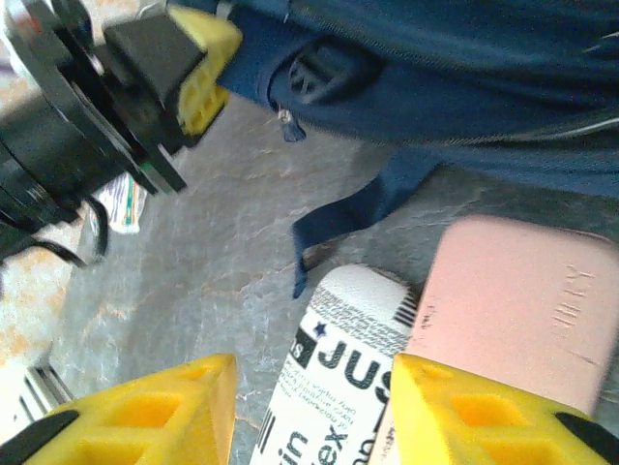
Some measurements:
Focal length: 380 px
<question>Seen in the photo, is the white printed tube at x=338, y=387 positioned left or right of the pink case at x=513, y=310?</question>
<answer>left</answer>
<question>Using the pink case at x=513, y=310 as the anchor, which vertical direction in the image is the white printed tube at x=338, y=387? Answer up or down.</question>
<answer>down</answer>
